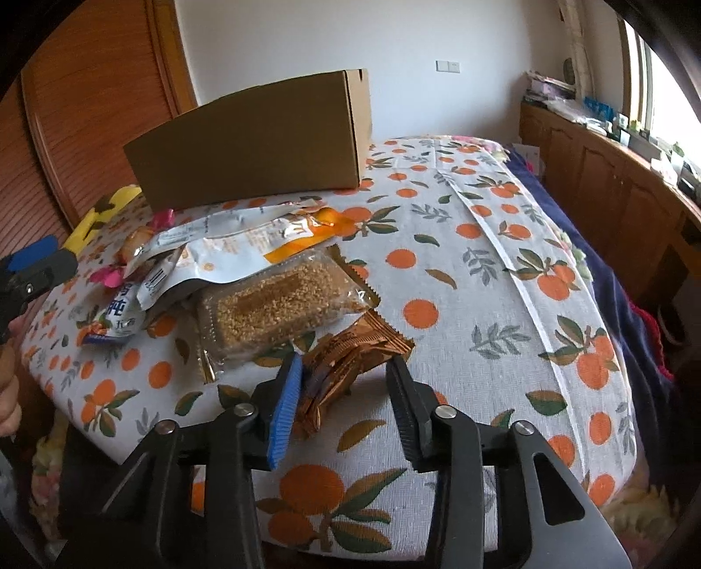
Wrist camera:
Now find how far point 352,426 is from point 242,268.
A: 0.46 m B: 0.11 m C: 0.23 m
B
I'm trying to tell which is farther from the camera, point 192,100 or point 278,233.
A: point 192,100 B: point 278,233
A
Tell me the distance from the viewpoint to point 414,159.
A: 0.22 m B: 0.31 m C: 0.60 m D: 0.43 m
B
